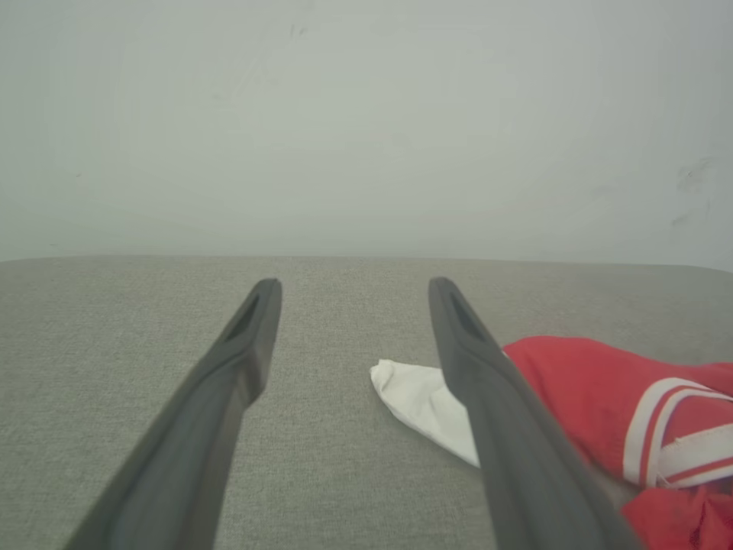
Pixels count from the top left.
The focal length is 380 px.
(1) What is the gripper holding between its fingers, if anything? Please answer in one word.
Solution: Nothing
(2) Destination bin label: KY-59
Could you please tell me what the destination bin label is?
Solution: The destination bin label is KY-59.
(3) Tell me the distance between the camera and point <450, 89>. Give it in m.
Solution: About 0.536 m.
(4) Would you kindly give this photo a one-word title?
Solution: Fabric
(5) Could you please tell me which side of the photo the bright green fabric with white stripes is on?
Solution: It's red, on the right side.
(6) am i right that the spot @ <590, 381> is further from camera than point <404, 518>
Reply YES or NO.
Solution: YES.
